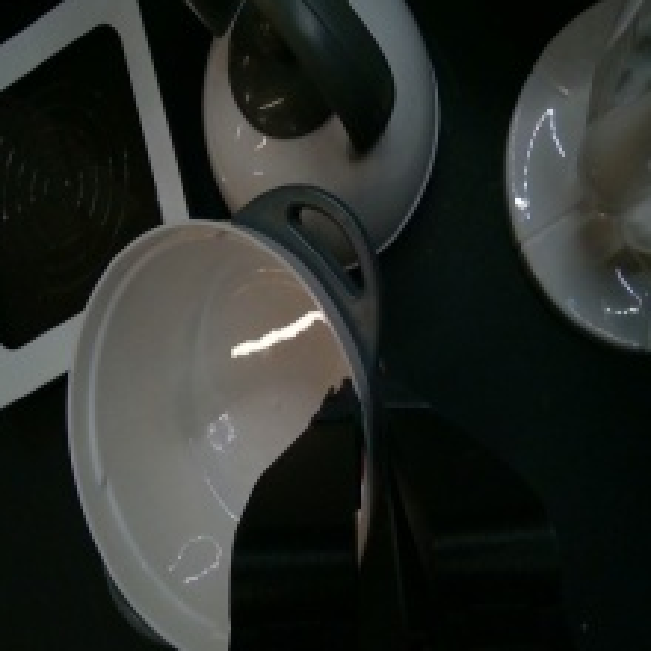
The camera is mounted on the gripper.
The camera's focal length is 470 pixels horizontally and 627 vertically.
> Where along the depth axis is the point at (324,119), counting from the camera, in mm? Reply in plain English.
The distance between the lens and the point at (324,119) is 195 millimeters.
> please estimate depth for the point at (75,312)
[mm] Reply in plain English.
Measured from the camera, the point at (75,312) is 258 millimeters away.
> Please tell me the depth of the point at (238,81) as seen from the camera. [mm] Reply in plain English.
Looking through the camera, the point at (238,81) is about 206 millimeters away.
> Give the depth of the point at (581,113) relative to the camera. [mm] Reply in plain English.
From the lens, the point at (581,113) is about 206 millimeters away.
> Work out how far the point at (569,581) is from the camera's viewpoint. [mm] Reply in plain English.
Relative to the camera, the point at (569,581) sits at a depth of 201 millimeters.
> Distance of the point at (480,430) from the lens, in mm? Reply in plain English.
The z-distance from the camera to the point at (480,430) is 214 millimeters.
> I want to know how far the point at (480,430) is from the point at (75,312). [mm] Reply in plain English.
A string stretched from the point at (480,430) to the point at (75,312) would measure 218 millimeters.
